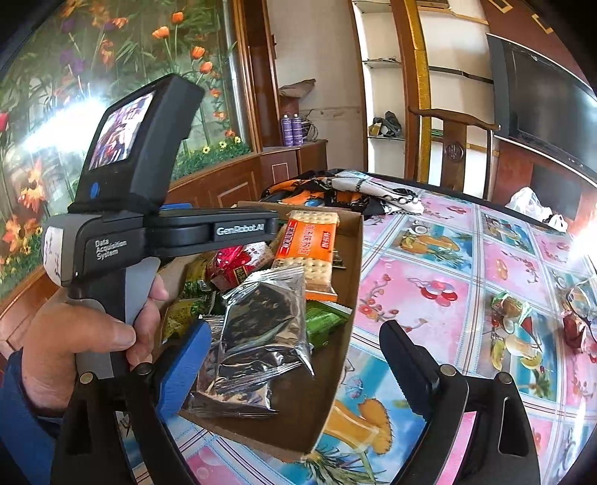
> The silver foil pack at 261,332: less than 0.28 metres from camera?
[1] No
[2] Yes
2
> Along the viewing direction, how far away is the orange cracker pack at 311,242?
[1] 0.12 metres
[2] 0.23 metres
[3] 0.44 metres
2
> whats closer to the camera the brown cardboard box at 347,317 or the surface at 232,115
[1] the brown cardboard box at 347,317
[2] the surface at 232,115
1
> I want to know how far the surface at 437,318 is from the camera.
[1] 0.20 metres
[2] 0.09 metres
1
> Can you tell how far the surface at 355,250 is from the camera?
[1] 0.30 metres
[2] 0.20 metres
1
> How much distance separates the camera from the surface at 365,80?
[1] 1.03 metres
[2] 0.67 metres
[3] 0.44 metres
1
